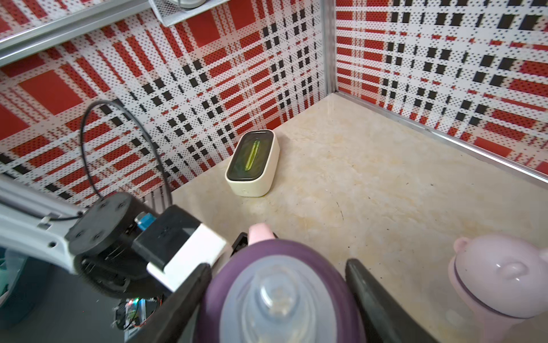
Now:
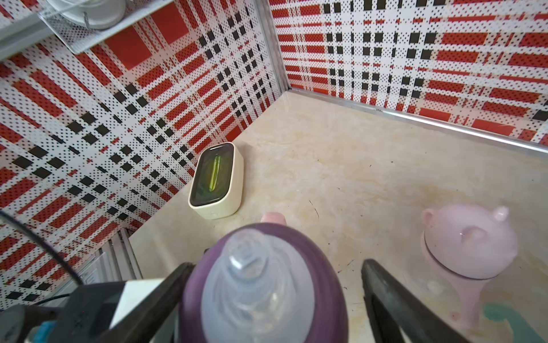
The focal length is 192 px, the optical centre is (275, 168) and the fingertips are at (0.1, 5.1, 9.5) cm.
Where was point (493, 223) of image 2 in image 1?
[538, 262]
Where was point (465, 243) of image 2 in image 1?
[501, 275]
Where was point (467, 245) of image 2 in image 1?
[504, 277]
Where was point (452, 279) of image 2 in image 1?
[480, 311]
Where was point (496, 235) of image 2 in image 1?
[540, 275]
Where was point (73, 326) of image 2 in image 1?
[160, 232]
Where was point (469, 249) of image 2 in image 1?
[505, 282]
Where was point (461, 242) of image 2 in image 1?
[498, 275]
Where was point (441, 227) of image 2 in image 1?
[477, 254]
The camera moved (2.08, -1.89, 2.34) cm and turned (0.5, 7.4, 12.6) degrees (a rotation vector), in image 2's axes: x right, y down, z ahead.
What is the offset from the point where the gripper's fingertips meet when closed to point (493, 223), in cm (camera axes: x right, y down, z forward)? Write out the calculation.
Match in image 1: (538, 262)
Lens distortion: small, but non-square pixels can throw off triangulation
Depth ≈ 17.9 cm
Right of the camera ≈ 20.3 cm
Down from the camera ≈ 4.8 cm
From the fingertips = (right, down, depth) - fingertips = (20.3, 4.8, 17.9) - (0.1, 5.1, 9.5) = (20.2, -0.3, 8.4) cm
Between the fingers? no
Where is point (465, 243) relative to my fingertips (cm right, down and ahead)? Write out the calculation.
Match in image 1: (501, 275)
Lens distortion: small, but non-square pixels can throw off triangulation
Depth ≈ 18.5 cm
Right of the camera ≈ 18.3 cm
Down from the camera ≈ 6.7 cm
From the fingertips = (right, down, depth) - fingertips = (18.3, 6.7, 18.5) - (0.1, 5.1, 9.5) = (18.2, 1.6, 9.0) cm
Between the fingers? no
